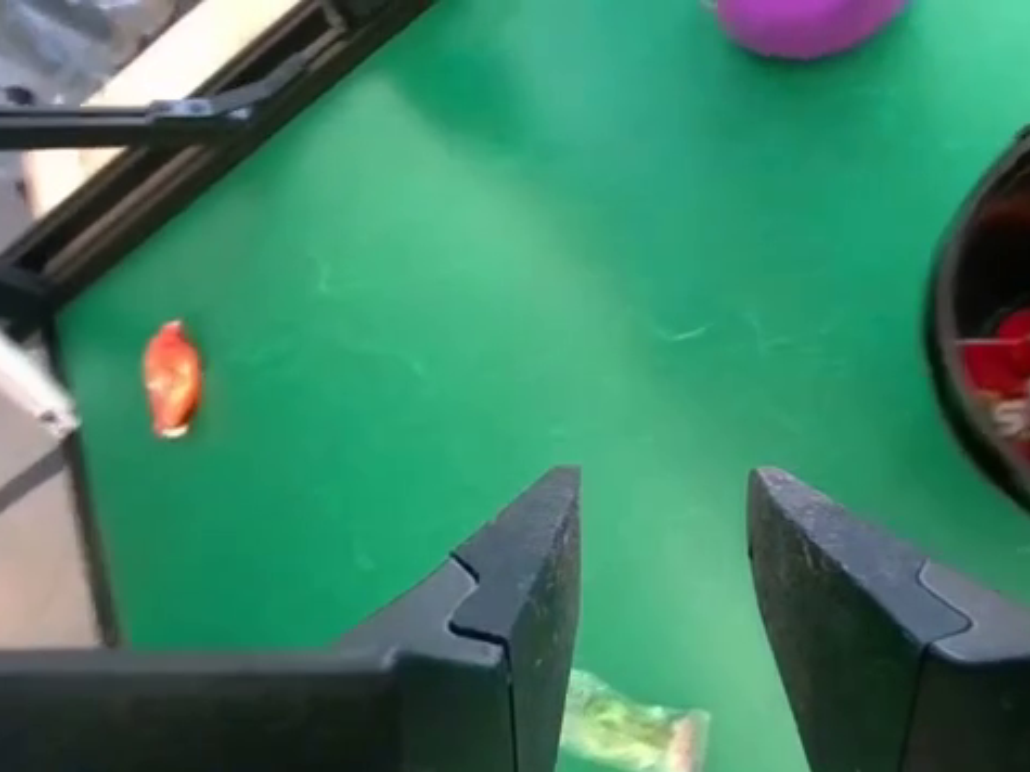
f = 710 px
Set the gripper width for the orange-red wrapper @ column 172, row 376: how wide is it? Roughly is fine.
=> roughly 0.04 m
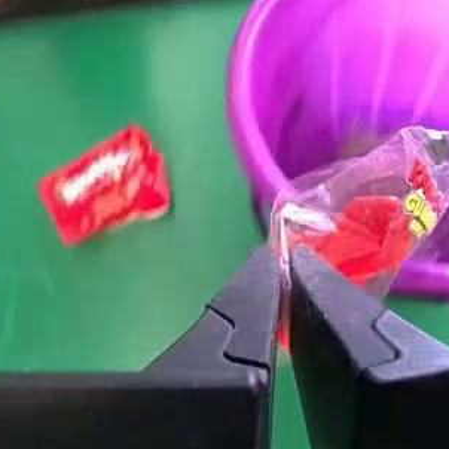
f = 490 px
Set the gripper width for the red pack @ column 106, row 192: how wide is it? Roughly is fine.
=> roughly 0.08 m
